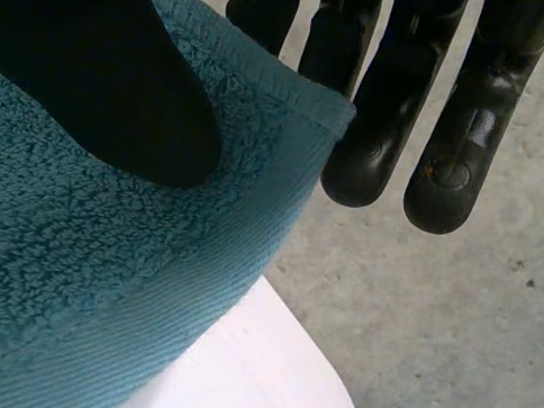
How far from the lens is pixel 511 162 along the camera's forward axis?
496mm

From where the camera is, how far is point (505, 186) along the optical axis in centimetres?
50.3

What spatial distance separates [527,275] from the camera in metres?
0.518

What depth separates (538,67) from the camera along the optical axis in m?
0.471

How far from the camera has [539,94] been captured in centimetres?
47.7

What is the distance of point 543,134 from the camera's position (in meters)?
0.484

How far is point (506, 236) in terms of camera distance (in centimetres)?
51.4
